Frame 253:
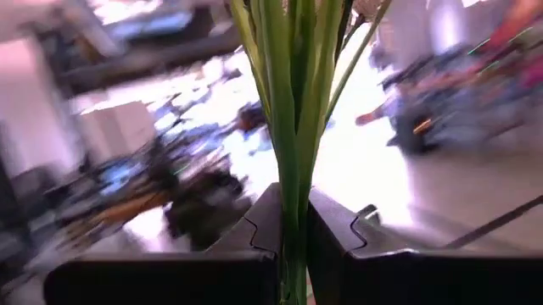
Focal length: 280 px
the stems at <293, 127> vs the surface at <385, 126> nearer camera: The stems at <293, 127>
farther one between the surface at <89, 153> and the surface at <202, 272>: The surface at <89, 153>
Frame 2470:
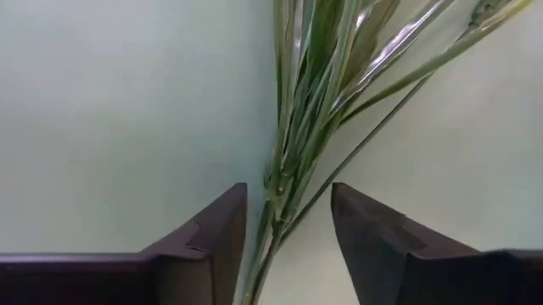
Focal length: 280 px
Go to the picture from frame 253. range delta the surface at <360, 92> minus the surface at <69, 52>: 0.77 meters
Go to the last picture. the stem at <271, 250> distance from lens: 0.12 meters
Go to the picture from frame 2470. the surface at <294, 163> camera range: 0.11 meters
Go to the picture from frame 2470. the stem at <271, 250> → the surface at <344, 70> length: 0.08 meters
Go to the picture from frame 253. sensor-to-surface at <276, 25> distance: 0.08 meters
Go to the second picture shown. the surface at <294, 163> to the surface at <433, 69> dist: 0.07 meters
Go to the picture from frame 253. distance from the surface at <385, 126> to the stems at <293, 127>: 3.97 meters
